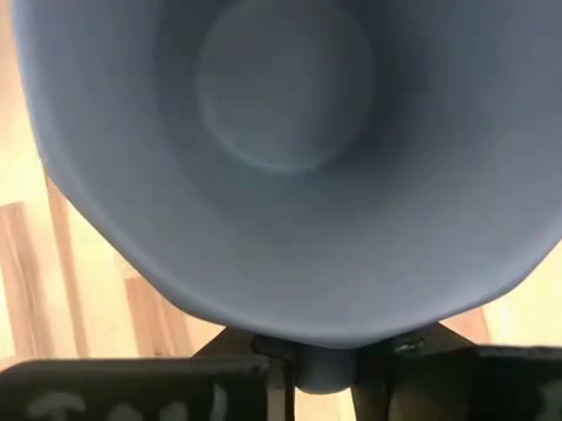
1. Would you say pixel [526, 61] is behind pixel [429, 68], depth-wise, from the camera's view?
No
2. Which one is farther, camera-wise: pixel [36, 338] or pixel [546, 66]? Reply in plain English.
Checking pixel [36, 338] against pixel [546, 66], the farther from the camera turns out to be pixel [36, 338].
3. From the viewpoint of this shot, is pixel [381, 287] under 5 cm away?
No
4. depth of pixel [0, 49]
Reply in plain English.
From where the picture was taken, pixel [0, 49] is about 28.8 cm away.
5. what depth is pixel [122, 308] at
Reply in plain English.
Seen from the camera, pixel [122, 308] lies at a depth of 27.7 cm.
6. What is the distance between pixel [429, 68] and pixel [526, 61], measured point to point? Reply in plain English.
The Euclidean distance from pixel [429, 68] to pixel [526, 61] measures 3.3 cm.
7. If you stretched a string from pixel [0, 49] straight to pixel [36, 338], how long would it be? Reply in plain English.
Straight-line distance, pixel [0, 49] to pixel [36, 338]: 22.2 cm.
